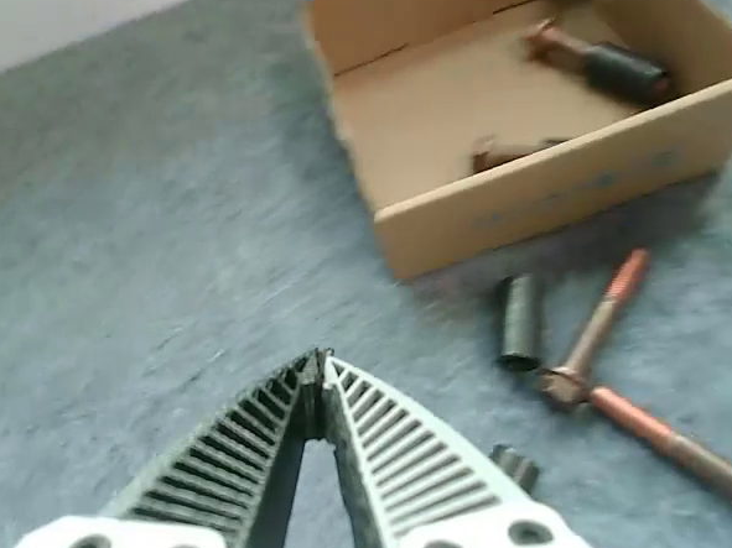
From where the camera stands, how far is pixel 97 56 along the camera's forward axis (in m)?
0.407

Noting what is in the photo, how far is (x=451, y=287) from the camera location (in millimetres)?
247

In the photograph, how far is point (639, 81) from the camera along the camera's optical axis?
0.856 ft

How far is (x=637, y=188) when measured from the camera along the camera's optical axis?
239mm

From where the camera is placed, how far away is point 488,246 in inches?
9.71

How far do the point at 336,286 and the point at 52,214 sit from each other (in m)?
0.193

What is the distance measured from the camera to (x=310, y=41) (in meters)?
0.272

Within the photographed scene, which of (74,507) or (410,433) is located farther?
(74,507)

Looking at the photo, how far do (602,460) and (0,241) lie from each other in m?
0.342

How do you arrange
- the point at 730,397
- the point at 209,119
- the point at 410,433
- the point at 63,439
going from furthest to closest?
1. the point at 209,119
2. the point at 63,439
3. the point at 730,397
4. the point at 410,433

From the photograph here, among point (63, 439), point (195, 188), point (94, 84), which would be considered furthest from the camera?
point (94, 84)

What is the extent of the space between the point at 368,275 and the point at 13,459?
0.611 feet

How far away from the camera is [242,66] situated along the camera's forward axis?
0.360 metres

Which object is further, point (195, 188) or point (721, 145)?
point (195, 188)

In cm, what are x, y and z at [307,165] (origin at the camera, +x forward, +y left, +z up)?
(30.4, 3.2, 5.9)

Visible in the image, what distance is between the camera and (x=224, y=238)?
29.3 centimetres

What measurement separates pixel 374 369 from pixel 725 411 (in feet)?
0.420

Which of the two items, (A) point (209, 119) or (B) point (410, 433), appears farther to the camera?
(A) point (209, 119)

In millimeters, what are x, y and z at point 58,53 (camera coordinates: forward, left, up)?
(422, 233, 167)

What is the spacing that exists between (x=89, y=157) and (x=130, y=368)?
0.159 meters

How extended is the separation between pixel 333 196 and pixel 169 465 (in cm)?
21.4

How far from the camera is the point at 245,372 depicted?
0.250 m

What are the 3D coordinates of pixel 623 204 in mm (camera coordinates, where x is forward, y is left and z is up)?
(247, -112, 30)
